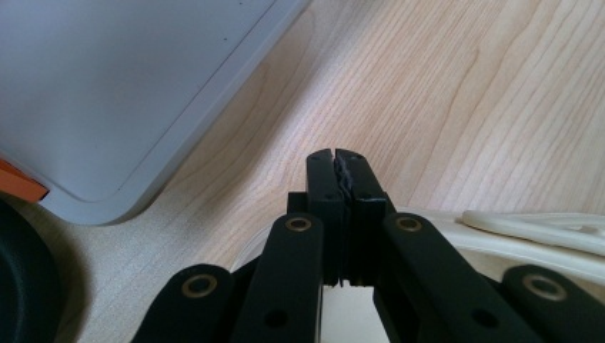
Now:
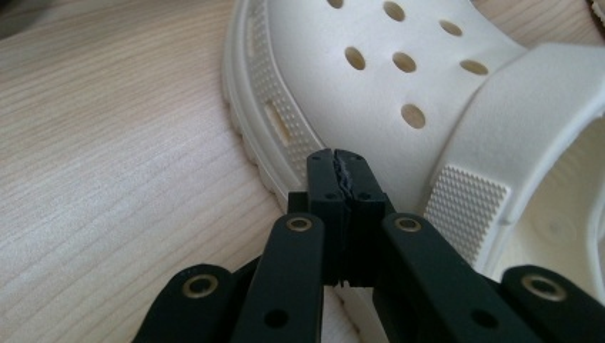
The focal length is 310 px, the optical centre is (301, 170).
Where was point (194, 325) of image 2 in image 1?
on the gripper
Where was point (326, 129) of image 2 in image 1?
out of view
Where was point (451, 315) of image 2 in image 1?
on the gripper
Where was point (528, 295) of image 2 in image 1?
on the gripper
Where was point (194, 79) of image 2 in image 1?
hidden
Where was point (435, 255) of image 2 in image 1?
on the gripper
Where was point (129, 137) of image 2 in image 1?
out of view
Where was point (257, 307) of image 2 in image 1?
on the gripper
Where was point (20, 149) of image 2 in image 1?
out of view
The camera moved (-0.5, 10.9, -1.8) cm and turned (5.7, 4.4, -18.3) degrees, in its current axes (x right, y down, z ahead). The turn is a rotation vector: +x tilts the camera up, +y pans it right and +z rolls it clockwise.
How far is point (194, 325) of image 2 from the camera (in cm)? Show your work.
Same point in image 1: it moves with the camera, so can't triangulate
Depth ≈ 5.0 cm
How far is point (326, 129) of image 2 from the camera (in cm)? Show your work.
Same point in image 1: out of view, so can't triangulate
Depth ≈ 11.1 cm
